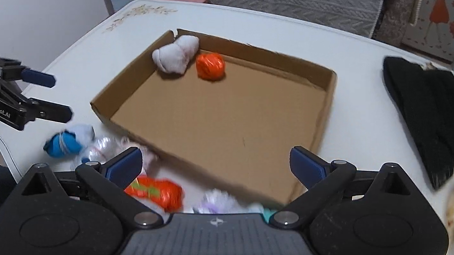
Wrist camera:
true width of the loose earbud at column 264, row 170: Loose earbud not visible.
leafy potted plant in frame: No.
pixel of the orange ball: column 211, row 66
